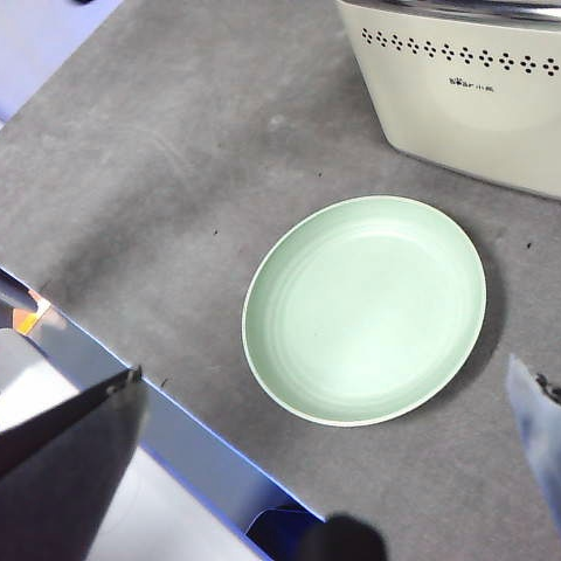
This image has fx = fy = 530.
Input: Measure the gap from the fingertips to the mint-green plate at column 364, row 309.
Output: about 29.5 cm
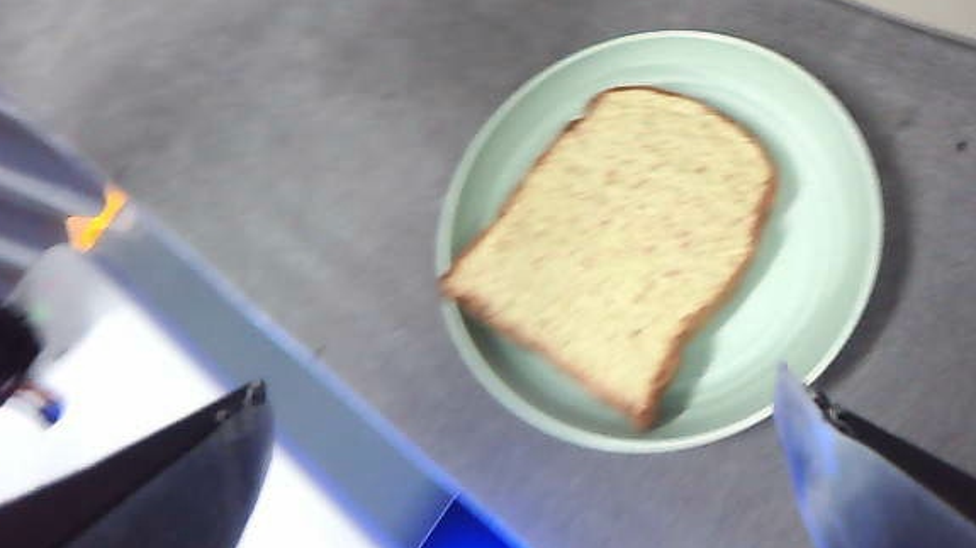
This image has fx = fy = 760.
Input: Measure the gap from the fingertips to the bread.
Output: about 21.5 cm
